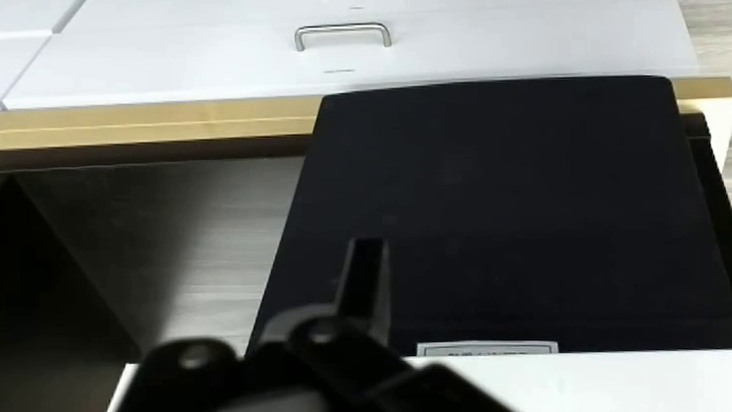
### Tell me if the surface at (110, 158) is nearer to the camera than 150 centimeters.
yes

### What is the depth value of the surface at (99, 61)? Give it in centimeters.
approximately 91.4 centimeters

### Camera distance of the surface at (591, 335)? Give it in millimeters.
approximately 446 millimeters

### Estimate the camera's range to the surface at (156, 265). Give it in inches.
approximately 36.0 inches

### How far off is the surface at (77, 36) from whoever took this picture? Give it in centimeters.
approximately 97.0 centimeters

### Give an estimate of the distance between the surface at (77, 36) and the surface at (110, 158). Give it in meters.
approximately 0.249 meters

